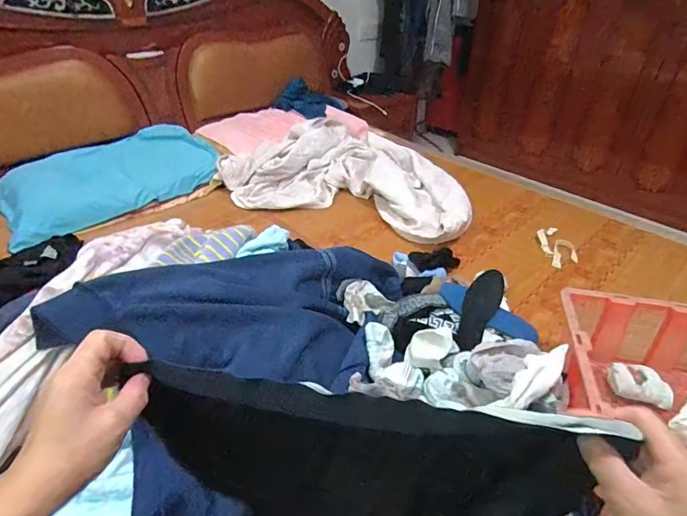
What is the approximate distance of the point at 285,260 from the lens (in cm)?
82.0

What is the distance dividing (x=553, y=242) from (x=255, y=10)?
5.393 ft

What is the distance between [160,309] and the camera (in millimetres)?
633

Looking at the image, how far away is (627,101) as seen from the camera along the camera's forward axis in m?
1.956

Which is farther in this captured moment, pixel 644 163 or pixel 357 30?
pixel 357 30

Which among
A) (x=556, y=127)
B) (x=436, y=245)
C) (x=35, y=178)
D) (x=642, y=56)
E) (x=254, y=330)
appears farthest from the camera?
(x=556, y=127)

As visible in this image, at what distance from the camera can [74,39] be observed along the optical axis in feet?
4.912

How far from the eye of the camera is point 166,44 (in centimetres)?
172.3

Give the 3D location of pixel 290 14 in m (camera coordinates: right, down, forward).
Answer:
(-0.255, -1.162, 2.041)

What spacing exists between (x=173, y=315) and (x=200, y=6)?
64.36 inches

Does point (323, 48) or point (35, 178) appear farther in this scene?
point (323, 48)

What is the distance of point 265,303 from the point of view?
2.436 feet

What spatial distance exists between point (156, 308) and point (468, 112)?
241.1 cm

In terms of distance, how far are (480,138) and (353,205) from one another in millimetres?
1480

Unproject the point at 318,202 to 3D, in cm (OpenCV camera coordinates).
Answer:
(-8.4, -18.2, 140.2)

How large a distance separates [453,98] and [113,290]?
2.444 metres

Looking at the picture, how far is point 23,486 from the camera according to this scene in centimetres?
27.5

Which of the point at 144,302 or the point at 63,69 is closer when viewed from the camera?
the point at 144,302

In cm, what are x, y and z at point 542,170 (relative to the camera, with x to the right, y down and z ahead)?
(108.7, -47.7, 233.6)

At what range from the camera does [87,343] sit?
1.058ft

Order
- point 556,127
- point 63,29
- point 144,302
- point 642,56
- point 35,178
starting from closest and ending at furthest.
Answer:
1. point 144,302
2. point 35,178
3. point 63,29
4. point 642,56
5. point 556,127

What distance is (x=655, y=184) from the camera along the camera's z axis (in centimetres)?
191.3

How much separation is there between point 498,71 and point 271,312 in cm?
221.5
